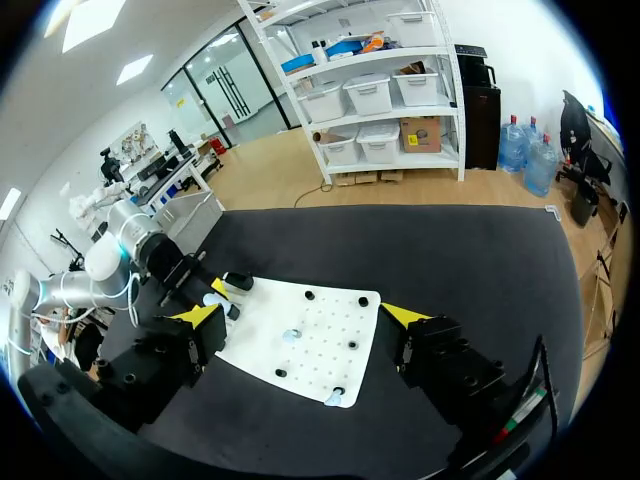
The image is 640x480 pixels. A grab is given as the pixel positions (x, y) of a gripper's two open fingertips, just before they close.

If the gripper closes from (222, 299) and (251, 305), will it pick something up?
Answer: No

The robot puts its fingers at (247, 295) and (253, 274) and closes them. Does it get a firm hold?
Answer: Yes

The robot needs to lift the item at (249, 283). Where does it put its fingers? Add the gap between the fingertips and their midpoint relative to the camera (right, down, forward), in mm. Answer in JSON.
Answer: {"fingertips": [[245, 296], [256, 274]], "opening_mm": 44, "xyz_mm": [-99, 90, 350]}

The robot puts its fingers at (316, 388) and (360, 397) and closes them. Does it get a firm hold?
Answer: Yes

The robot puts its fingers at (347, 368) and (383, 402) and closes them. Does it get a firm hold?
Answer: No

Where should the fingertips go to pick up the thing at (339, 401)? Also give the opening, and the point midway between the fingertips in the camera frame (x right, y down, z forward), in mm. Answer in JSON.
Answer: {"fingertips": [[323, 392], [351, 398]], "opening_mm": 35, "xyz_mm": [34, 185, 187]}

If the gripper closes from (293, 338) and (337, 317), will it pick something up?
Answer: No

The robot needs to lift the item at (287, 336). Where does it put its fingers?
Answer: [[287, 355], [301, 317]]

